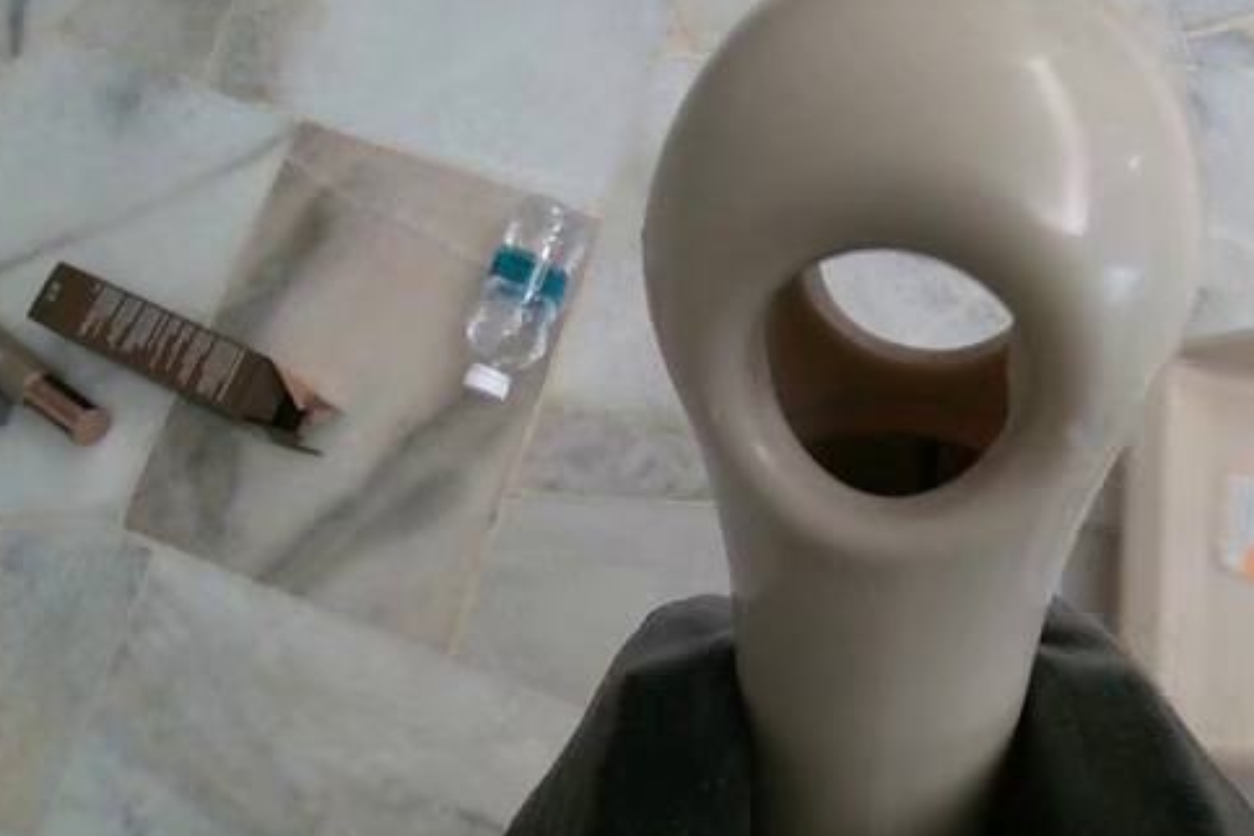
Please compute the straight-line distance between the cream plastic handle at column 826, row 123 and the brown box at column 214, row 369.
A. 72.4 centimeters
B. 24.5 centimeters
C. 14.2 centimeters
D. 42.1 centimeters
A
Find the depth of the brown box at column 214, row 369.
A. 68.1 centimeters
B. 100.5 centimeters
A
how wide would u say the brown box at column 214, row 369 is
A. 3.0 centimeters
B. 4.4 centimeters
B
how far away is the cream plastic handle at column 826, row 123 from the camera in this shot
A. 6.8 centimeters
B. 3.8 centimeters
A
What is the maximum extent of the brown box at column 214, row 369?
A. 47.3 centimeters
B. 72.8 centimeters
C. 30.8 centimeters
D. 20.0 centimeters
D
